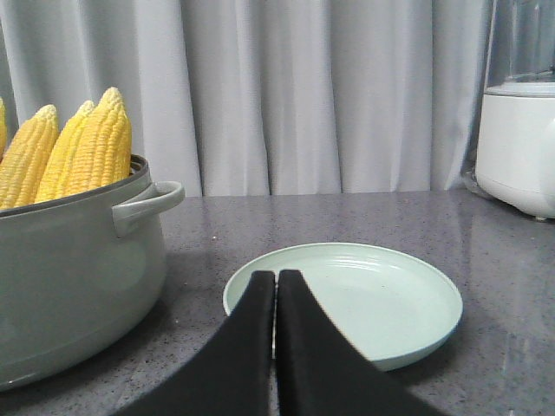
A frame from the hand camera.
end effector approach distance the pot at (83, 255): 16.4 centimetres
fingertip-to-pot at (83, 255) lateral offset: left: 13.1 centimetres
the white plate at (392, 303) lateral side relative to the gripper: right
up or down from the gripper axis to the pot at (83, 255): down
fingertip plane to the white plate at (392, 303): 21.8 centimetres
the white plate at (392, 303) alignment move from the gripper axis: right: 10.2 centimetres; down: 15.4 centimetres
